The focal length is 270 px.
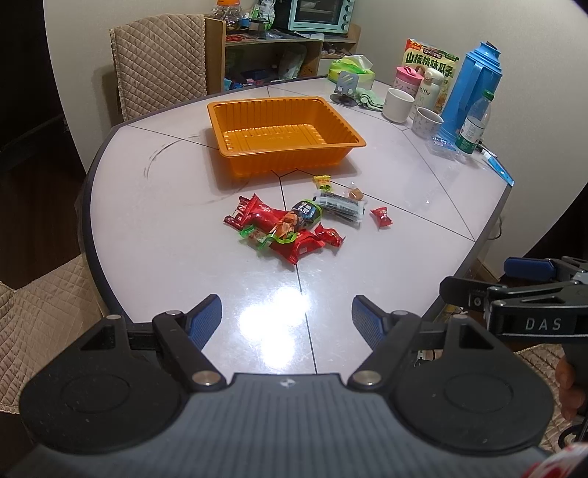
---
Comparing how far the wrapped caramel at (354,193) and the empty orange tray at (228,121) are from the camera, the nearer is the wrapped caramel.
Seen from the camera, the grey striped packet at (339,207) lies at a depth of 441 mm.
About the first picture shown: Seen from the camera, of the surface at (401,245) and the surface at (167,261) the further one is the surface at (401,245).
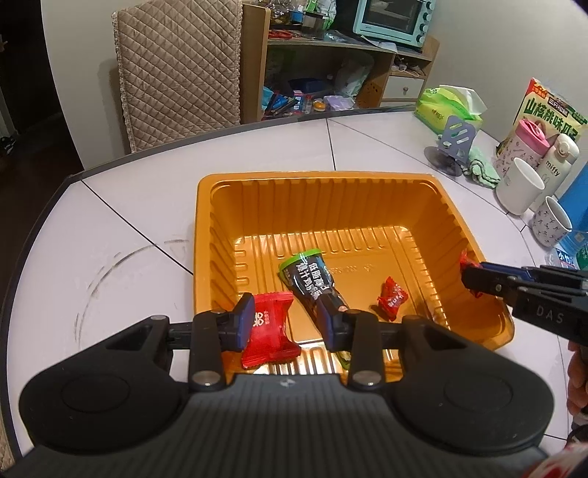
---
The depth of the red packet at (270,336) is 205 mm.
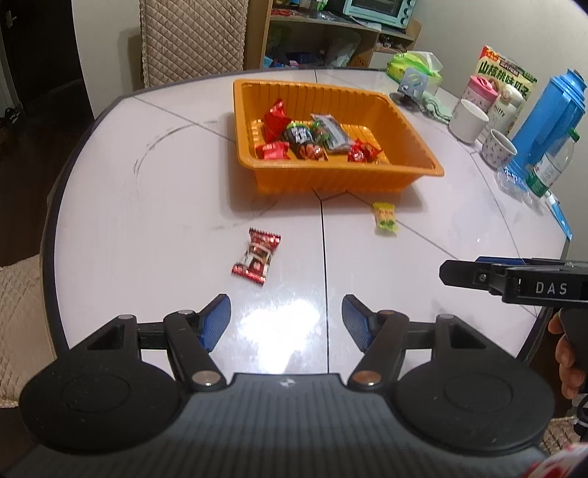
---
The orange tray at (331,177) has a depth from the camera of 329 mm.
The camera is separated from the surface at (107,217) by 286 mm.
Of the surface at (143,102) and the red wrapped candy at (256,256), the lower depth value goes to the red wrapped candy at (256,256).
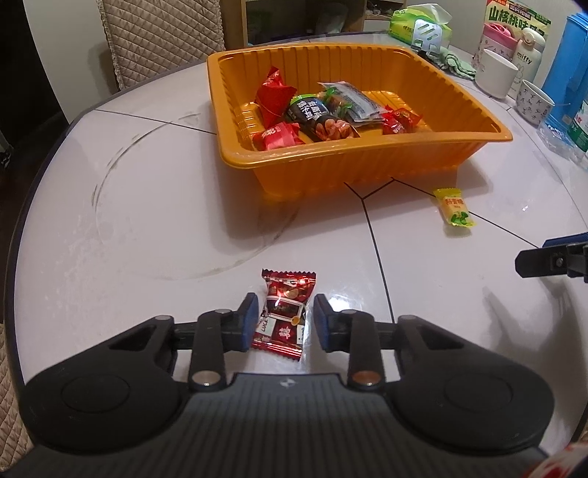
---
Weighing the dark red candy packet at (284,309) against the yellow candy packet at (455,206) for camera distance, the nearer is the dark red candy packet.
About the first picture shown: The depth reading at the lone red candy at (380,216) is 452 mm.
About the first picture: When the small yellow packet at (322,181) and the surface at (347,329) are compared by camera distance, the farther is the small yellow packet at (322,181).
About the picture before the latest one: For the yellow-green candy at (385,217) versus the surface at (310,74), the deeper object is the surface at (310,74).
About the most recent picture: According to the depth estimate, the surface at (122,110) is 324 mm from the camera.
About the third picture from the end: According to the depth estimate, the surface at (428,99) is 522 mm from the camera.
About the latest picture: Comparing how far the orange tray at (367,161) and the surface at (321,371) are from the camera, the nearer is the surface at (321,371).
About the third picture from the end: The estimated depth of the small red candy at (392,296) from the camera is 249 mm.
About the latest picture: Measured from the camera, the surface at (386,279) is 188 mm away.
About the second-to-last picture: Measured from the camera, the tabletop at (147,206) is 305 mm away.
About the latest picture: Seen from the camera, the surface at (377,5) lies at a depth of 974 mm.
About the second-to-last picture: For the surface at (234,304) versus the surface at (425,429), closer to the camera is the surface at (425,429).
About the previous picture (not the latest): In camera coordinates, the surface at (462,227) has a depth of 375 mm.
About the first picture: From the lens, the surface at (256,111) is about 575 mm away.
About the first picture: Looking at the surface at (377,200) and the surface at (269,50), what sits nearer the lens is the surface at (377,200).
